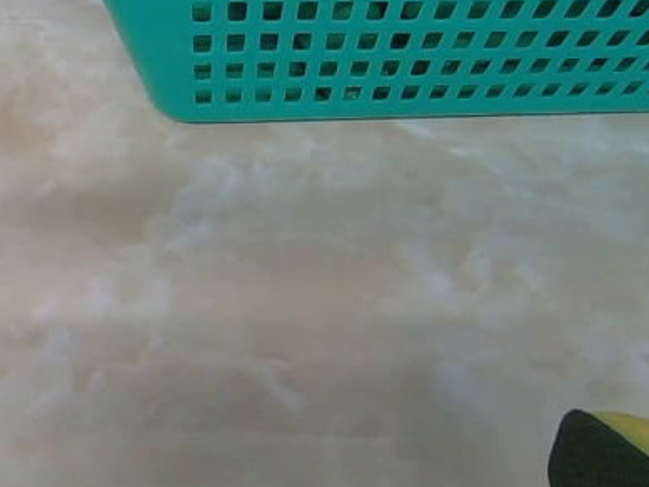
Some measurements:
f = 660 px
(1) Please report the distance between the lens and the spot at pixel (x=633, y=35).
Solution: 22.8 centimetres.
(2) I'd like the distance from the camera to the spot at pixel (x=326, y=367).
Solution: 19.1 centimetres.
(3) depth from camera for the spot at pixel (x=412, y=147)
Solution: 25.1 centimetres.
